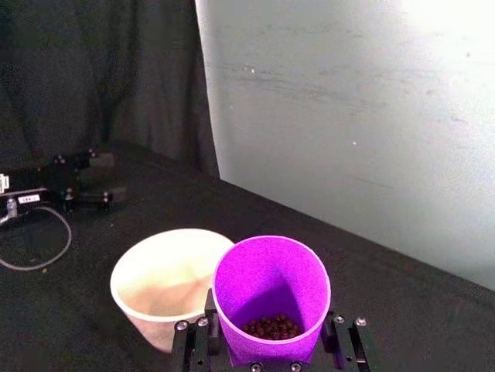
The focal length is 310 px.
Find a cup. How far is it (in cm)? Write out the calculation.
Pixel: (160, 280)
Edges: (131, 321), (209, 231)
Span in the image = sqrt((209 - 131)^2 + (321 - 231)^2) = 119 px
Physical span: about 12.9 cm
Distance = focal length * physical span / span in the image = 310 * 12.9 / 119 = 33.6 cm
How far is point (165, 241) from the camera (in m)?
0.360
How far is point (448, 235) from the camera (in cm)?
67.3
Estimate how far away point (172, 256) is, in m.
0.367
